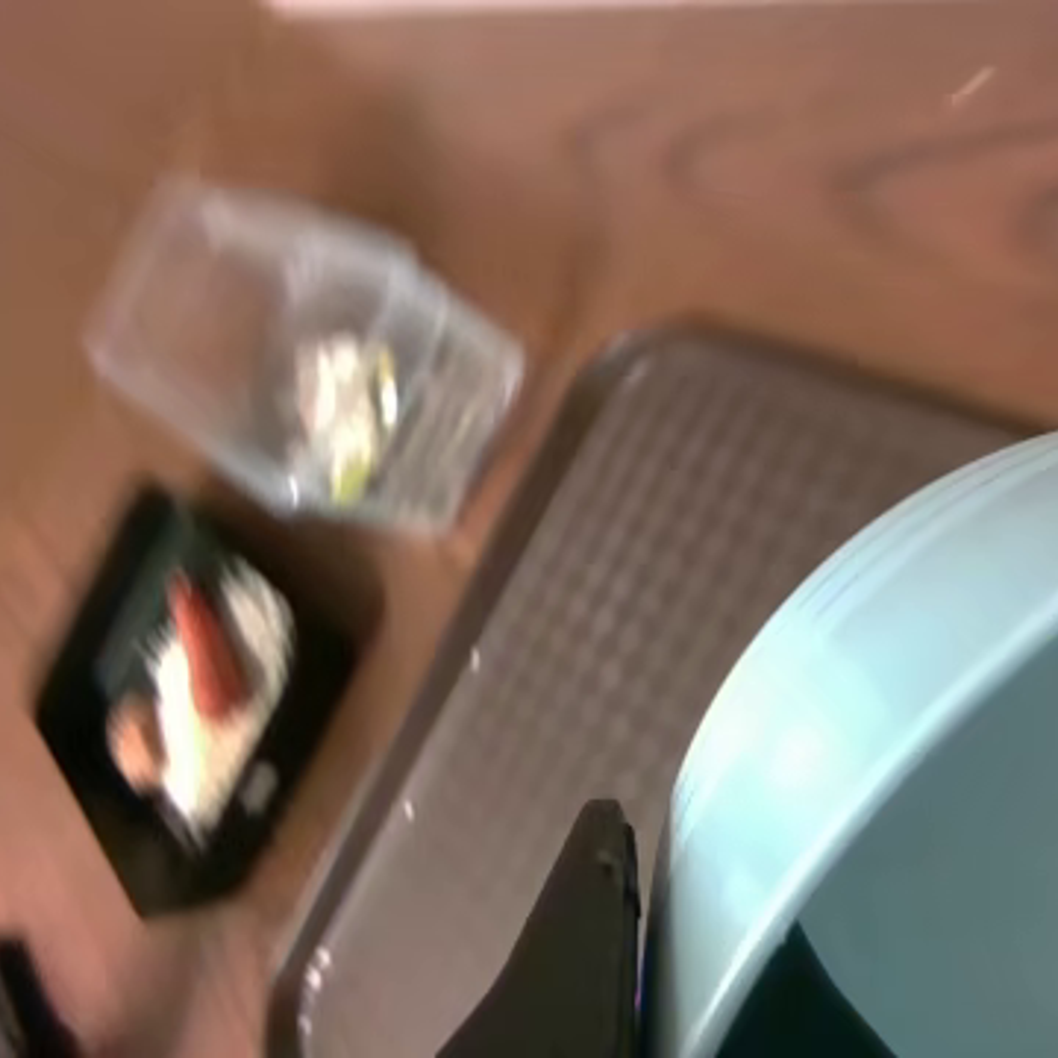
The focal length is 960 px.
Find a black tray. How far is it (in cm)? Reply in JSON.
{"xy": [177, 871], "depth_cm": 54.7}
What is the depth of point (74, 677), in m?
0.66
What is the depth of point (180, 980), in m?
0.54
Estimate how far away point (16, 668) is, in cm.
77.8
